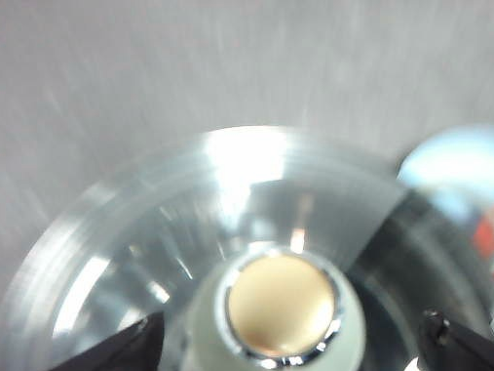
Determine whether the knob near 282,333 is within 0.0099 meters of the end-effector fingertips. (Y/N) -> N.
